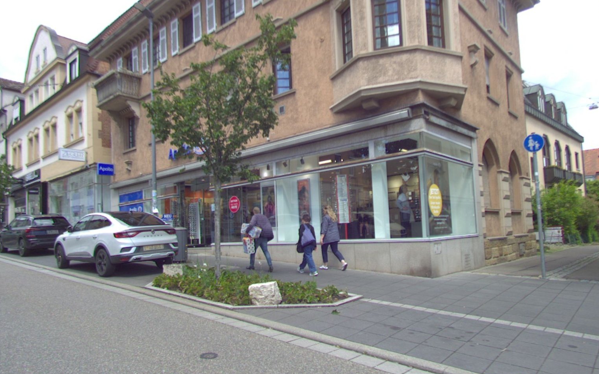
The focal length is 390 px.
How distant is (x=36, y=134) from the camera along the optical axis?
27.9 meters

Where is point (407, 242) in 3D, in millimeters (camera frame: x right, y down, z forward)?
(2515, 1266, 9121)

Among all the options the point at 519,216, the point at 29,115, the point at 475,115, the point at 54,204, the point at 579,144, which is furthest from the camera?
the point at 579,144

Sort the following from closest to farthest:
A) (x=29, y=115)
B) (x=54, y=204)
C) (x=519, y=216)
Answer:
(x=519, y=216)
(x=54, y=204)
(x=29, y=115)

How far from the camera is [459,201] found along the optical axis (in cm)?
1155

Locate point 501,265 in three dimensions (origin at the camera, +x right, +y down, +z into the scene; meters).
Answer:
(5.99, 2.28, 11.55)

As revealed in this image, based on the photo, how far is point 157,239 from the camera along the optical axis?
9.75 meters

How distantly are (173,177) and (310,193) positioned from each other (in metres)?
6.72

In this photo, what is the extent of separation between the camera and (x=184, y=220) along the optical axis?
60.5 ft

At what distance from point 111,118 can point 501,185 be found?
788 inches

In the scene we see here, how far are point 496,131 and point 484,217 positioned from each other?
11.3ft

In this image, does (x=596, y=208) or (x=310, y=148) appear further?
(x=596, y=208)

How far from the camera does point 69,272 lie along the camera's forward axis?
10.7 meters

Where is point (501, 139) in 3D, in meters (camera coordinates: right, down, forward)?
(7.05, -1.60, 13.73)

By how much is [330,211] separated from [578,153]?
35627mm

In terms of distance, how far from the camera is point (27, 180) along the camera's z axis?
28550mm

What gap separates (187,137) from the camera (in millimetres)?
8376

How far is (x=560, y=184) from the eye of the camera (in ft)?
82.3

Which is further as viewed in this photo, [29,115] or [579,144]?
[579,144]

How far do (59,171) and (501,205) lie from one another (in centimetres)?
2468

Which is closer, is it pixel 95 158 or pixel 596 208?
pixel 95 158

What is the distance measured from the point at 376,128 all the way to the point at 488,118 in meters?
5.25

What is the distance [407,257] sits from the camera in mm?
9092
